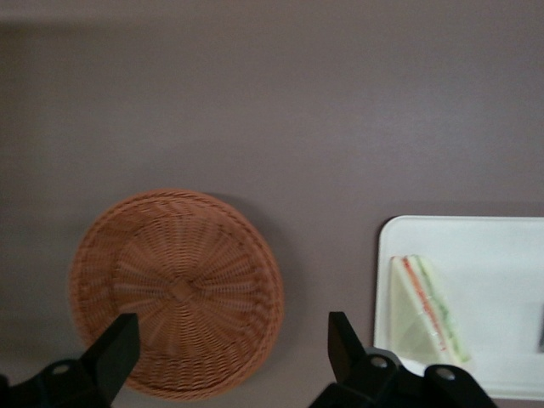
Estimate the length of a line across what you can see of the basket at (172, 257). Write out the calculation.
True size ≈ 28.9 cm
Edge pixels: (99, 217), (256, 368)
Size in pixels = √((256 − 99)² + (368 − 217)²) = 218 px
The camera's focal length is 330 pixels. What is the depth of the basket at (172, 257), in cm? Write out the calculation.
Depth = focal length × true size / size in pixels = 330 × 28.9 / 218 = 43.7 cm
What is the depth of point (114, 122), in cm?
47.3
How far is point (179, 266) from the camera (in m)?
0.48
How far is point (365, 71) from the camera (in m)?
0.45
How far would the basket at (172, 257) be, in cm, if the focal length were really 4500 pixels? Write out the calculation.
Depth = focal length × true size / size in pixels = 4500 × 28.9 / 218 = 596.6 cm
